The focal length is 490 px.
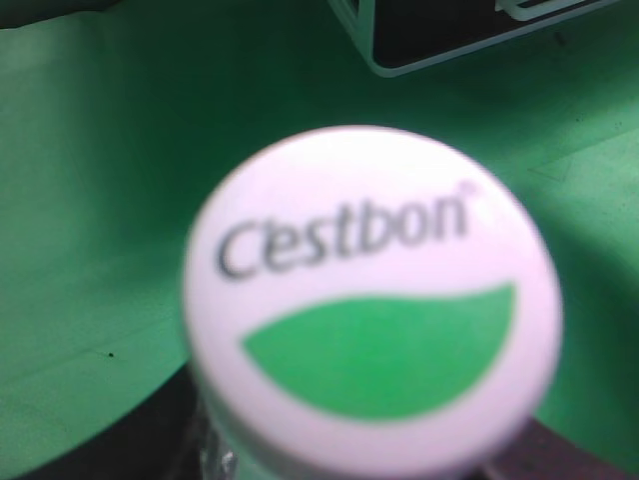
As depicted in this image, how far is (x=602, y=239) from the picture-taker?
0.416 meters

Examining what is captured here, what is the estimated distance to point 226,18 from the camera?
0.551 m

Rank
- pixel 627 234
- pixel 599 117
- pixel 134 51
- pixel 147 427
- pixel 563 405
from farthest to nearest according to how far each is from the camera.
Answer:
1. pixel 134 51
2. pixel 599 117
3. pixel 627 234
4. pixel 563 405
5. pixel 147 427

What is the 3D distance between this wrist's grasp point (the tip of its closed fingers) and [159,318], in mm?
309

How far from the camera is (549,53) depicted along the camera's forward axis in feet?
1.683

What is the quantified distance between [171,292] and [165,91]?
8.61 inches

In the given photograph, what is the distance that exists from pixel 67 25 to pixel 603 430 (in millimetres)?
636

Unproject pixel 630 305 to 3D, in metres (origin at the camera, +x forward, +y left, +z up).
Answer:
(0.389, -0.244, -0.064)

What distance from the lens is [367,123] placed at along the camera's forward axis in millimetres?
481

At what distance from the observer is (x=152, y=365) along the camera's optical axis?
0.380 metres

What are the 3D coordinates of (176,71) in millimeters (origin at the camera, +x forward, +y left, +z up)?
(517, 150, 159)

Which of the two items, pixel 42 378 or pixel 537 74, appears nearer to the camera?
pixel 42 378

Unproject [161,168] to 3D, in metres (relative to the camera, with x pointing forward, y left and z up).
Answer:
(0.463, 0.149, 0.052)

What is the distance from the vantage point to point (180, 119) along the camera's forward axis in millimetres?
488

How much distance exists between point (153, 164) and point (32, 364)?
19.5cm

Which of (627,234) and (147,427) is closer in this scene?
(147,427)

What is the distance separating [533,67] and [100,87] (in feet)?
1.457

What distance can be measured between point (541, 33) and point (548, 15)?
0.73 inches

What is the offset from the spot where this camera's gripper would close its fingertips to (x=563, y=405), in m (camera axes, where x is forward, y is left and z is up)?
(0.238, -0.174, -0.099)

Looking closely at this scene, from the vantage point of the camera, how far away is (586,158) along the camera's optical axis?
45.2 cm

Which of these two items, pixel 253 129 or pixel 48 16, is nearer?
pixel 253 129

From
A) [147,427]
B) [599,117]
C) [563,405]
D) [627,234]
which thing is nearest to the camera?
[147,427]

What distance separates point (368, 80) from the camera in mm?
506

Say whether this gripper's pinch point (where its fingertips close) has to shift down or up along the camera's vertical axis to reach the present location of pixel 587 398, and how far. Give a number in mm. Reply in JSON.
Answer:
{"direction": "down", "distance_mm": 95}

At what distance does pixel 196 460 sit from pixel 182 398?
0.018 m

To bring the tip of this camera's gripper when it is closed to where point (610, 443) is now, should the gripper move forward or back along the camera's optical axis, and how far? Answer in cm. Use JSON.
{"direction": "forward", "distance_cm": 22.4}

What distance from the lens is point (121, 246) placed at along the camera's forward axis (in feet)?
1.401
